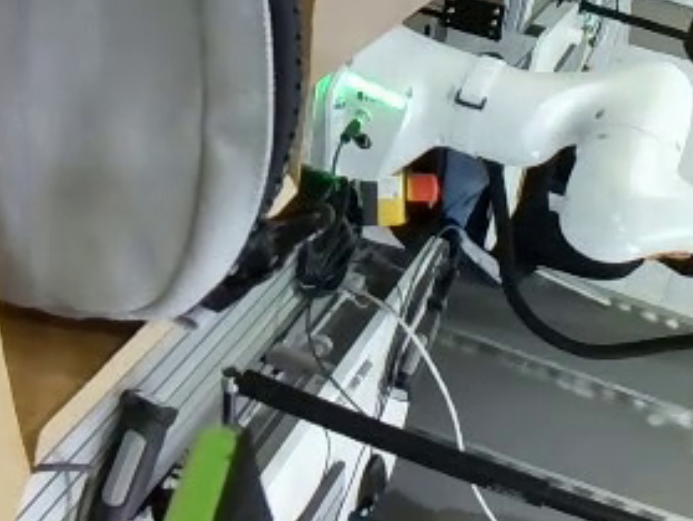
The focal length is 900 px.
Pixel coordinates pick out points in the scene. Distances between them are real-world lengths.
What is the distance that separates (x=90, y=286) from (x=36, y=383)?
0.04 meters

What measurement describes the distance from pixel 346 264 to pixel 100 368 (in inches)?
36.52

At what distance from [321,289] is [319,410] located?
17.72 inches

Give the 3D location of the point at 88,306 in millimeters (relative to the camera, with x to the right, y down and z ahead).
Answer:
(-82, 15, 280)

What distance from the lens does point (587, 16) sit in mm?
2556

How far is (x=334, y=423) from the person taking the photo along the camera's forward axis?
0.75 metres

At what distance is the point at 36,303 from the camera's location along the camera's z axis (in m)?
0.29

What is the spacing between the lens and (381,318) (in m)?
1.24

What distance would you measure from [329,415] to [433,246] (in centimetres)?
70.6

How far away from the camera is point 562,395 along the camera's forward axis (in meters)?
3.99

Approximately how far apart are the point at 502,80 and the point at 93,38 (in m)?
0.78

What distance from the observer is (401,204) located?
117.9cm

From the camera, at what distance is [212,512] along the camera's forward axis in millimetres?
119

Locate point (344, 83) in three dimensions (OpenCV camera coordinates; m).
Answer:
(-0.005, -0.195, 0.983)

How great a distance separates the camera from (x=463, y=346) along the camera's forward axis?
4241 mm

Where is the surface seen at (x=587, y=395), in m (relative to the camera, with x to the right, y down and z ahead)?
(1.089, 0.630, 3.990)

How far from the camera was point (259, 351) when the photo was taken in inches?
43.57
